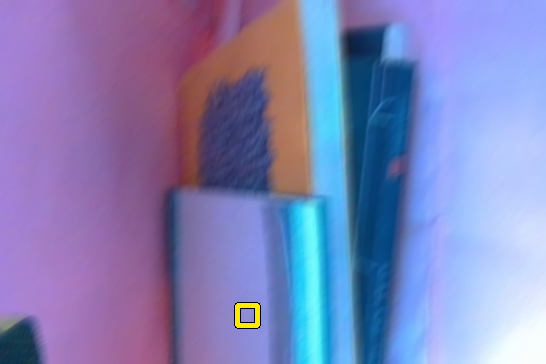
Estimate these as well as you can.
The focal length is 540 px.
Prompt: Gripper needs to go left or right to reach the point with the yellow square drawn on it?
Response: Left

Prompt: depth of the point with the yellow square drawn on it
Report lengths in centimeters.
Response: Approximately 19.7 cm

